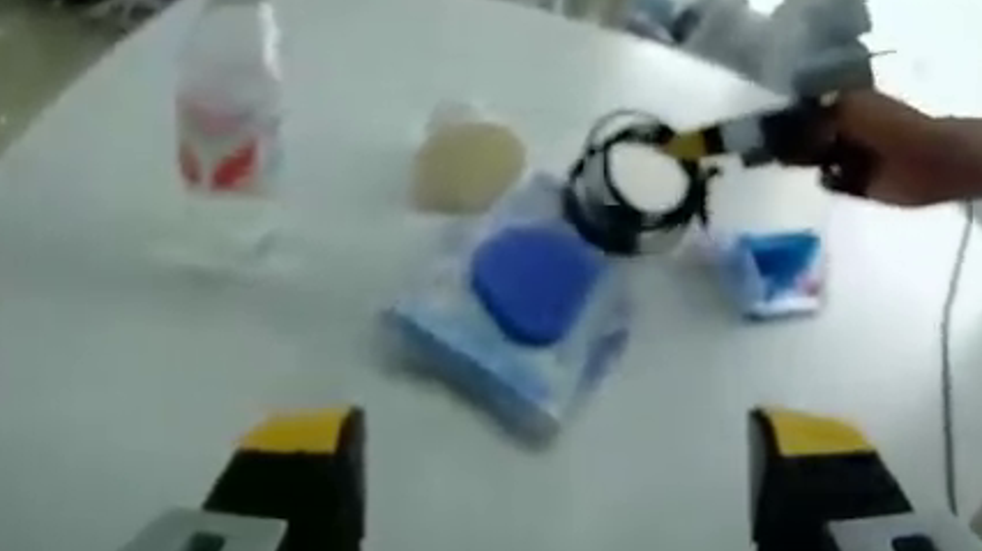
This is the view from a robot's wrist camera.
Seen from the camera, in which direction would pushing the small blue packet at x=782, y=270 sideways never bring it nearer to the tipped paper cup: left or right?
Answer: right
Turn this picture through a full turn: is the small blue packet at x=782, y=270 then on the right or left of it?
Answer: right
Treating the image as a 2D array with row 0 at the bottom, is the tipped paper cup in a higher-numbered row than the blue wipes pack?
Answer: yes
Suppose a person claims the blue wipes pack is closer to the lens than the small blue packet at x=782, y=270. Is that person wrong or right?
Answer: right
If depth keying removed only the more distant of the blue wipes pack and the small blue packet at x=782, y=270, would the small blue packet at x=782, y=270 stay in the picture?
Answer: no
